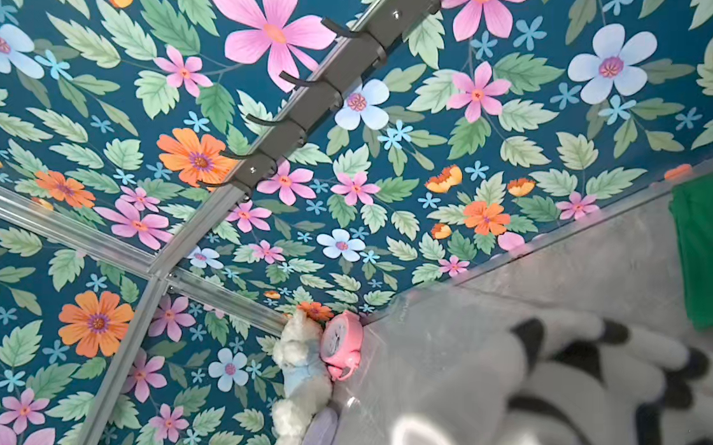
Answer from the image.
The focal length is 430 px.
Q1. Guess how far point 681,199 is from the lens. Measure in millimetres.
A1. Roughly 486 millimetres.

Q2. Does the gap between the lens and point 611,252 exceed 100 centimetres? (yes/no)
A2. No.

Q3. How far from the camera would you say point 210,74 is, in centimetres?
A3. Roughly 51.6 centimetres.

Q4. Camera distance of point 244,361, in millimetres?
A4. Roughly 1000 millimetres.

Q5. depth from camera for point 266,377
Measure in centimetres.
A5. Roughly 101.8 centimetres.

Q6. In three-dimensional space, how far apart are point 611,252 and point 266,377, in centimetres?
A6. Roughly 79.6 centimetres.

